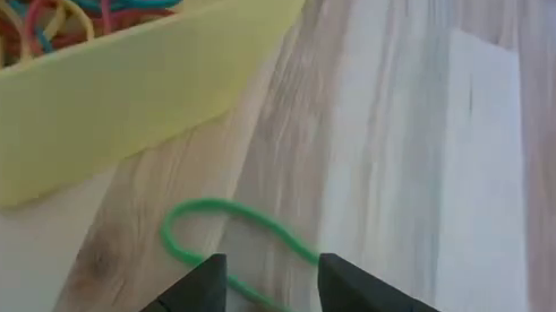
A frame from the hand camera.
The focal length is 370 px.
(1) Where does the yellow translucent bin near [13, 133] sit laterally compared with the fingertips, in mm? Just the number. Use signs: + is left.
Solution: 62
